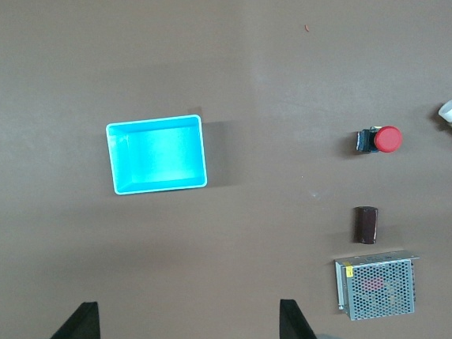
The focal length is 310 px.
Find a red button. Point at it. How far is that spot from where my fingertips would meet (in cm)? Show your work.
Where the fingertips would meet: pixel (191, 308), depth ≈ 16.4 cm
Red button: pixel (387, 137), depth ≈ 44.3 cm
Forward = object depth − fingertip depth = 44.3 − 16.4 = 27.9 cm
Right of the fingertips ≈ 26.9 cm
Down from the fingertips ≈ -14.1 cm
Distance = √(forward² + right² + down²) = √(27.9² + 26.9² + (-14.1)²) = 41.2 cm
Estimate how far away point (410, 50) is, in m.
0.50
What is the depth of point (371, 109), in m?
0.51
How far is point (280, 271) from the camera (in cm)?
55.4
